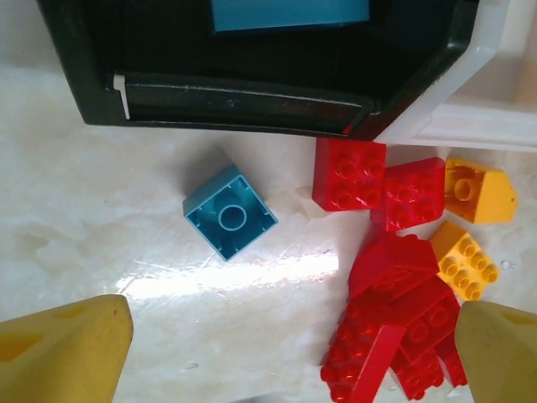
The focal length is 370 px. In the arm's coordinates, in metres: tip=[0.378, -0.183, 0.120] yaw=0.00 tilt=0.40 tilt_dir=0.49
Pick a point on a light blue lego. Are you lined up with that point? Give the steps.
Light blue lego: at (224, 209)
Spot straight below the gripper: (231, 211)
Offset right in the image ≈ -0.003 m
Offset up in the image ≈ -0.001 m
Image right, in the arm's axes = (cos(yaw), sin(yaw)) = (cos(0.00), sin(0.00)) = (1.000, 0.000)
Image up, in the arm's axes = (-sin(yaw), cos(yaw)) = (0.000, 1.000)
Move = offset right × image right + offset up × image up = -0.003 × (1.000, 0.000) + (-0.001) × (0.000, 1.000) = (-0.003, -0.001) m
New position = tip + move = (0.378, -0.183) + (-0.003, -0.001) = (0.375, -0.184) m
Length of the move = √((-0.003)² + (-0.001)²) = 0.003 m
Lined up (within 0.02 m)? 0.003 < 0.02, so yes
